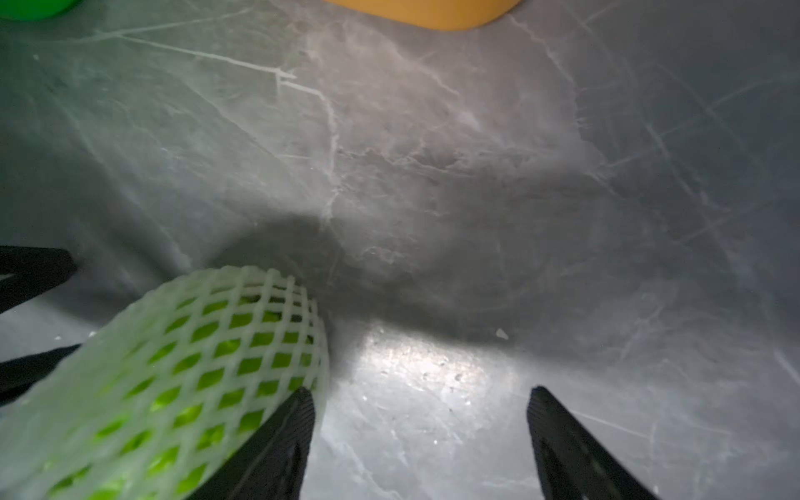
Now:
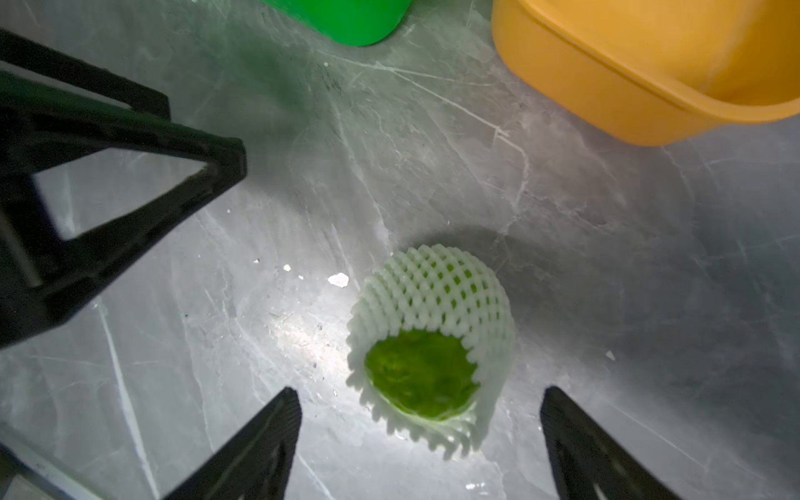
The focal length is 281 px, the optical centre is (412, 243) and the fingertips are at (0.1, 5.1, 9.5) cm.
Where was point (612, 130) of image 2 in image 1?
[427, 19]
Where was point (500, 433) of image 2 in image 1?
[391, 458]
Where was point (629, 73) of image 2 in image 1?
out of view
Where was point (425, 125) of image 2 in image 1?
[185, 99]
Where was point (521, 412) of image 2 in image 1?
[408, 430]
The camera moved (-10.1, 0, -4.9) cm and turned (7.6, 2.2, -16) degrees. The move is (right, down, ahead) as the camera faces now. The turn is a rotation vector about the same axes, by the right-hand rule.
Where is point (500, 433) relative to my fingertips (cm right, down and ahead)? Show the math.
Match in image 1: (391, 458)
Lens distortion: small
With the camera's turn undone = (391, 458) rotated by (-7.6, -2.2, 16) degrees = (305, 508)
Parallax in x = 305 − 500 = -195 px
Pixels from centre = 305 − 412 = -107 px
Depth = (focal length × move right − pixels from centre × move ahead) ÷ parallax = (281 × (-10.1) − (-107) × (-4.9)) ÷ (-195) = (-2838.1 − 524.3) ÷ (-195) = -3362.4 ÷ (-195) = 17.2 cm
Right of the camera ≈ 5.4 cm
Down from the camera ≈ 10.9 cm
Offset = (right, down, depth) − fingertips = (5.4, 10.9, 17.2) − (0.1, 5.1, 9.5) = (5.3, 5.8, 7.7) cm
If I closed now, would that point be between the fingertips? no
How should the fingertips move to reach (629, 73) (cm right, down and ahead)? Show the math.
Match in image 1: out of view, so can't triangulate
Depth by eye ≈ 11.6 cm
Right of the camera ≈ 9.0 cm
Down from the camera ≈ -6.6 cm
Offset = (right, down, depth) − fingertips = (9.0, -6.6, 11.6) − (0.1, 5.1, 9.5) = (8.9, -11.7, 2.1) cm
If I closed now, would that point be between the fingertips? no
